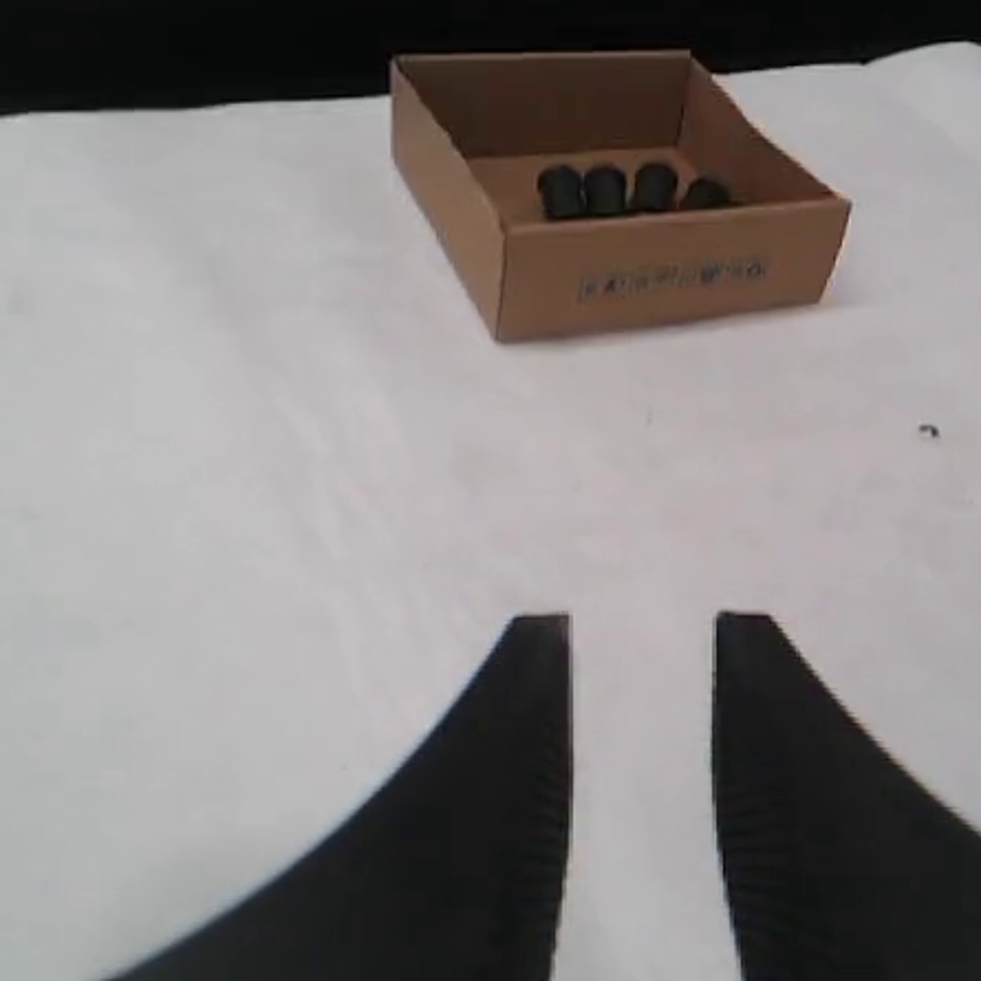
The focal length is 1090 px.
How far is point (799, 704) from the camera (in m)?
0.094
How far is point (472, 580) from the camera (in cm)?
32.4
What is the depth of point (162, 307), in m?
0.404
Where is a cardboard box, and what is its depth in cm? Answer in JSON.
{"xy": [662, 283], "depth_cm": 41.1}
